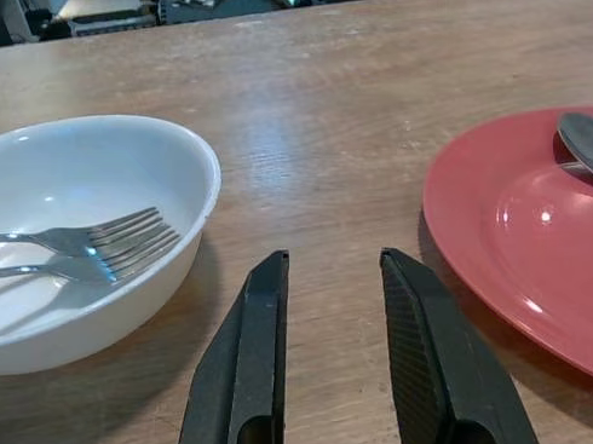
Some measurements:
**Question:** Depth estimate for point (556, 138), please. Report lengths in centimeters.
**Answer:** Around 27.8 cm.

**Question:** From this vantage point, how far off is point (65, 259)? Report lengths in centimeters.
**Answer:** Roughly 22.2 cm from the viewpoint.

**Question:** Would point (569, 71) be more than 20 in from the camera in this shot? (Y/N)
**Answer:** N.

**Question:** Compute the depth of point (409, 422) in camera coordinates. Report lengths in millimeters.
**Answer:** About 82 mm from the camera.

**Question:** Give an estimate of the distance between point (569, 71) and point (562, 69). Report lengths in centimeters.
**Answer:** Around 0.7 cm, point to point.

